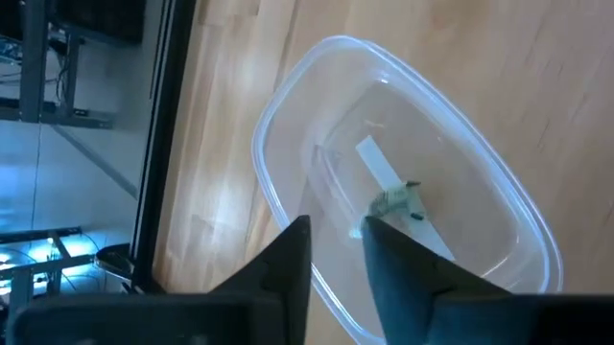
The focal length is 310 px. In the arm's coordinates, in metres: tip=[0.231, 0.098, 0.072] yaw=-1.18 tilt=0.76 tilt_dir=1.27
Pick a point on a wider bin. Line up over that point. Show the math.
Wider bin: at (403, 182)
Where the gripper would land: (405, 223)
Error right in the picture ≈ -0.002 m
Error up in the picture ≈ 0.021 m
Picture right, in the arm's axes = (cos(yaw), sin(yaw)) = (cos(-1.18), sin(-1.18)) = (0.381, -0.925)
Picture up, in the arm's axes = (-sin(yaw), cos(yaw)) = (0.925, 0.381)
Move = error right × picture right + error up × picture up = -0.002 × (0.381, -0.925) + 0.021 × (0.925, 0.381) = (0.019, 0.010) m
Target = tip + move = (0.231, 0.098) + (0.019, 0.010) = (0.250, 0.108) m
Distance to move = √(0.019² + 0.010²) = 0.021 m
Lined up before moving (within 0.02 m)? 0.021 ≥ 0.02, so no
